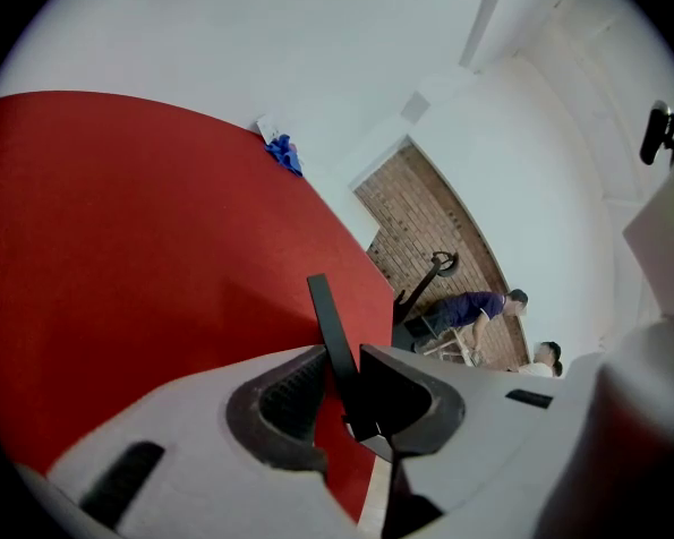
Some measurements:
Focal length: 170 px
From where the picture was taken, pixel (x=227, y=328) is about 15 centimetres away.
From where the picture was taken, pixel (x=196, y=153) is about 23 centimetres away.
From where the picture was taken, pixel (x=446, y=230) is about 138 centimetres away.
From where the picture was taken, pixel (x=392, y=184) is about 140 centimetres away.
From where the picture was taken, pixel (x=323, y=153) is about 92 centimetres away.
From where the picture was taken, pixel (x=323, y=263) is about 37 centimetres away.
